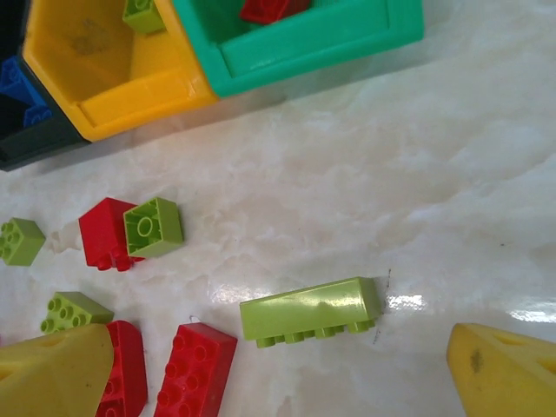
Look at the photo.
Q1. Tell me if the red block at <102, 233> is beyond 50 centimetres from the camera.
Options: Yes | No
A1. No

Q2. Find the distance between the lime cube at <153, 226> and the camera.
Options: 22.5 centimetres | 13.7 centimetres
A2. 22.5 centimetres

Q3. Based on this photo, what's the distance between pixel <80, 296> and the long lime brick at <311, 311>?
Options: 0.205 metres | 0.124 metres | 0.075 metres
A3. 0.205 metres

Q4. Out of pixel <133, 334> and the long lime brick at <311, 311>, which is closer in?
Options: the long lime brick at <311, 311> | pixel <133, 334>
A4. the long lime brick at <311, 311>

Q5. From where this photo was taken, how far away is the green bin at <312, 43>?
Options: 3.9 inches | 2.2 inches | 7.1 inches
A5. 7.1 inches

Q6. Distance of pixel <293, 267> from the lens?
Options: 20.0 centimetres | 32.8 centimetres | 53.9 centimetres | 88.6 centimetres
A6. 20.0 centimetres

